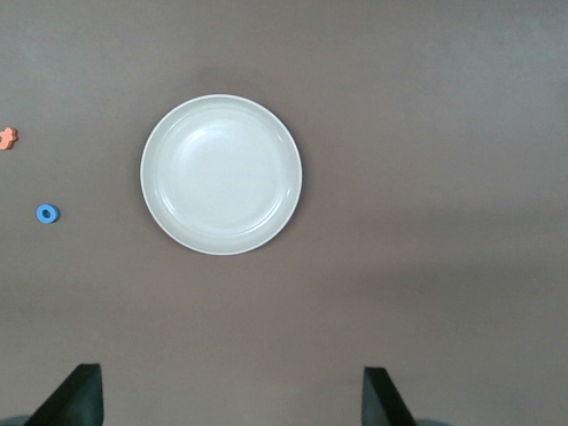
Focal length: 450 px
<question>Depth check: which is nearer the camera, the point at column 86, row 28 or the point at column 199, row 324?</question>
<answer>The nearer one is the point at column 86, row 28.</answer>
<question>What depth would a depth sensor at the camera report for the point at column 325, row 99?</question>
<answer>It's 55.8 centimeters away.</answer>
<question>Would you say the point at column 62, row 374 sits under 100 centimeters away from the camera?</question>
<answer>Yes.</answer>
